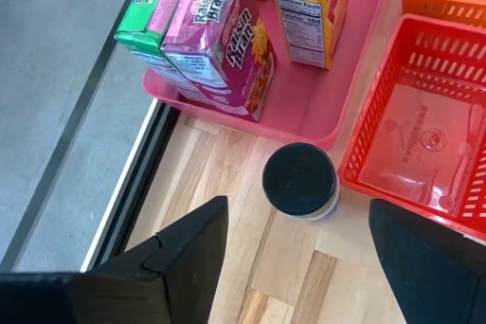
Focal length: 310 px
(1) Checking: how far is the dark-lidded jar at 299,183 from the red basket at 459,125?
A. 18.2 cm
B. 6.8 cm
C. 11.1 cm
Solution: A.
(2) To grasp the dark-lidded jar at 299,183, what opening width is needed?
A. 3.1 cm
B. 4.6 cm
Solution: B.
